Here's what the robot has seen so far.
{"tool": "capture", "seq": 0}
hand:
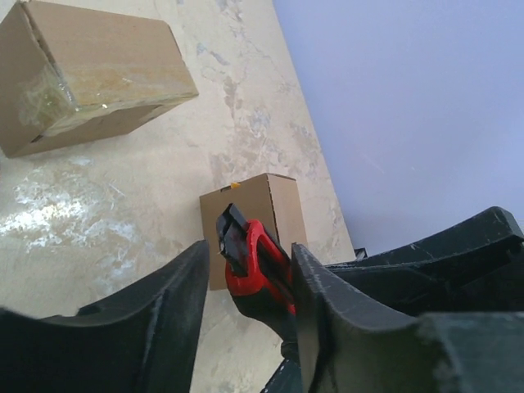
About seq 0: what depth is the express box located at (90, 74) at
18.9 centimetres.
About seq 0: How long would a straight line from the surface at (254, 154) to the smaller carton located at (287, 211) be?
19.1 centimetres.
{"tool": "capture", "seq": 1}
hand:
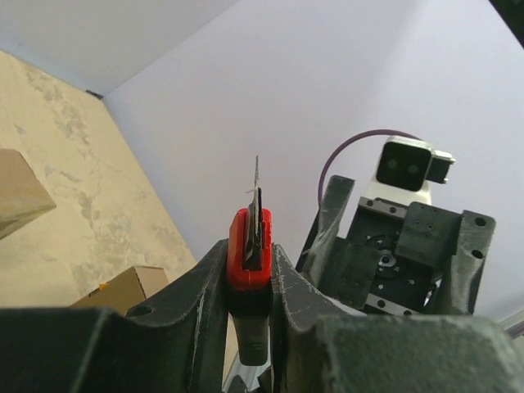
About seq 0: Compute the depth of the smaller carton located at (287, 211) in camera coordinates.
33.8 centimetres.
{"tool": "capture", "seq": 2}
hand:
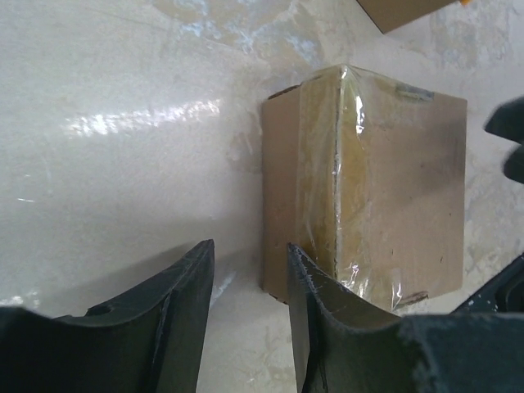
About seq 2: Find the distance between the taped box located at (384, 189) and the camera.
15.0 centimetres.
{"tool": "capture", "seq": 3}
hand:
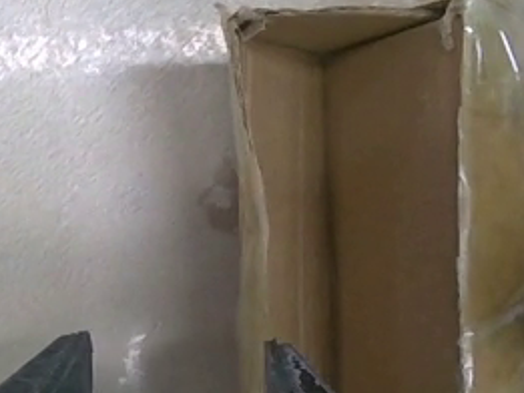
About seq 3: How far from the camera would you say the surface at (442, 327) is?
16.1 centimetres.
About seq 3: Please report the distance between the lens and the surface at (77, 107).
18.4 centimetres.
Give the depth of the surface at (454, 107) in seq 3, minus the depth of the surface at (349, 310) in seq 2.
7.9 centimetres.
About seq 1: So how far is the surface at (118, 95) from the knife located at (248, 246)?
89.9 centimetres.
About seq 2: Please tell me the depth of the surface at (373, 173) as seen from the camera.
14.5 centimetres.
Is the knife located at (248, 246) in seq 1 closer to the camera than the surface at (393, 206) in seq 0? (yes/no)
Yes.
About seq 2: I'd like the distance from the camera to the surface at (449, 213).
18.0 centimetres.
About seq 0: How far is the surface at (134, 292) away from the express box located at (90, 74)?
15.9 centimetres.
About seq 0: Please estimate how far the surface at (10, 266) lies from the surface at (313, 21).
73.6 centimetres.
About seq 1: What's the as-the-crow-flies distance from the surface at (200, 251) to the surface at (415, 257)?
65.0 centimetres.
